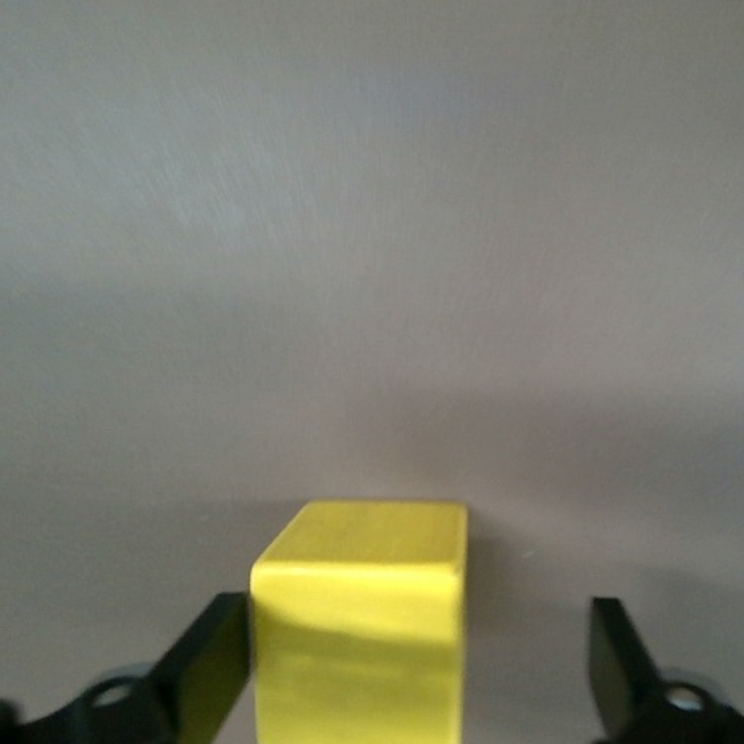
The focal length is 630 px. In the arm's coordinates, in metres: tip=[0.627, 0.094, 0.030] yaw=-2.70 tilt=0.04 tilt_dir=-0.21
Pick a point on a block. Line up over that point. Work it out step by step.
Block: pixel (363, 646)
Spot straight below the gripper: (424, 617)
Gap right in the picture ≈ -0.012 m
Gap up in the picture ≈ 0.002 m
Picture right, in the arm's axes = (cos(yaw), sin(yaw)) = (cos(-2.70), sin(-2.70)) = (-0.904, -0.427)
Picture up, in the arm's axes = (-sin(yaw), cos(yaw)) = (0.427, -0.904)
Move = gap right * picture right + gap up * picture up = -0.012 * (-0.904, -0.427) + 0.002 * (0.427, -0.904) = (0.012, 0.003) m
New position = tip + move = (0.627, 0.094) + (0.012, 0.003) = (0.639, 0.097) m
Length of the move = sqrt(0.012^2 + 0.003^2) = 0.012 m
Lined up before the move (within 0.02 m)? 0.012 < 0.02, so yes
